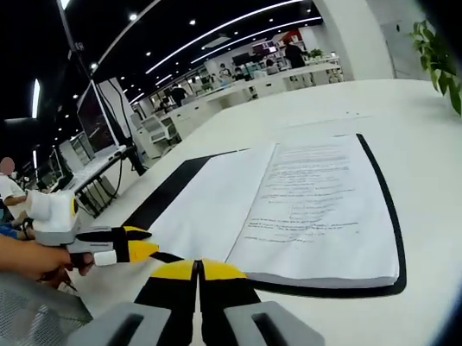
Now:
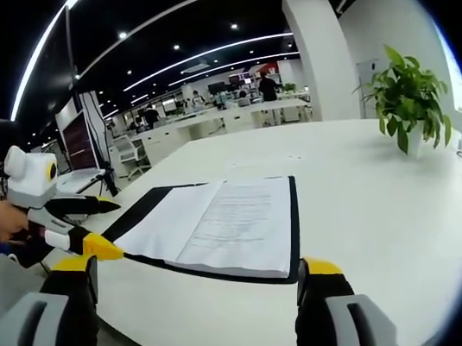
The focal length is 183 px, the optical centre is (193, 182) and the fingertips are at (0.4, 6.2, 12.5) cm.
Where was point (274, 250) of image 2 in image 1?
[378, 241]
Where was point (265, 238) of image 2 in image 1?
[360, 221]
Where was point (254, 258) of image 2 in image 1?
[355, 258]
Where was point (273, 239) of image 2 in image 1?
[372, 222]
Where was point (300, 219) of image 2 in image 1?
[388, 191]
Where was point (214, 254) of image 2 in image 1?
[288, 253]
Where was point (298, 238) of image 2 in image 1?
[396, 219]
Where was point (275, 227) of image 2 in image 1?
[370, 201]
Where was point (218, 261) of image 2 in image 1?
[296, 265]
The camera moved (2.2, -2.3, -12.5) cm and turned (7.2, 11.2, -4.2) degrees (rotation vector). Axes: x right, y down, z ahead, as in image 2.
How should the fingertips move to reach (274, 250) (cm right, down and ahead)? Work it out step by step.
Same point in image 1: (378, 241)
Lens distortion: too large to triangulate
Depth by eye ~ 24.3 cm
Right of the camera ~ 12.1 cm
Down from the camera ~ 10.3 cm
From the fingertips = (right, down, depth) - fingertips = (12.1, 10.3, 24.3) - (0.4, 6.2, 12.5) = (11.7, 4.1, 11.8) cm
If I closed now, would that point be between the fingertips? no
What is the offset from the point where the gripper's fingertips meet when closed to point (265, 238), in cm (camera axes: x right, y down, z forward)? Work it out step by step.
Same point in image 1: (360, 221)
Lens distortion: too large to triangulate
Depth by eye ~ 27.1 cm
Right of the camera ~ 11.6 cm
Down from the camera ~ 9.1 cm
From the fingertips = (right, down, depth) - fingertips = (11.6, 9.1, 27.1) - (0.4, 6.2, 12.5) = (11.2, 2.9, 14.6) cm
If I closed now, would that point be between the fingertips? no
